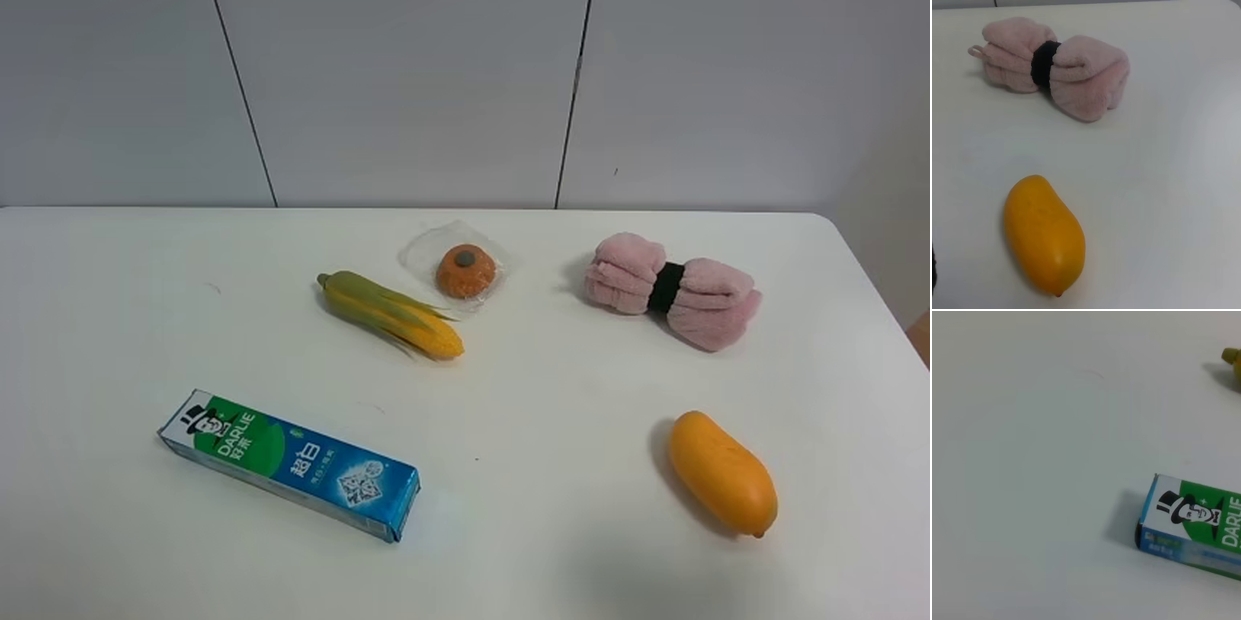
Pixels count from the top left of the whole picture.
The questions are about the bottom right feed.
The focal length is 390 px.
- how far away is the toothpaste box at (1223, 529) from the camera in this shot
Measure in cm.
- About 31.3 centimetres.
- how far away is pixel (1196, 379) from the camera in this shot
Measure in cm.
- About 49.5 centimetres.
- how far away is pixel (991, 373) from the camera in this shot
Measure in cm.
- About 50.2 centimetres.
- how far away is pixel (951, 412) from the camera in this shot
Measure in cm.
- About 45.6 centimetres.
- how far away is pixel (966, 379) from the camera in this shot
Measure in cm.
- About 49.3 centimetres.
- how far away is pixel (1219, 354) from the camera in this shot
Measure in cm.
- About 52.8 centimetres.
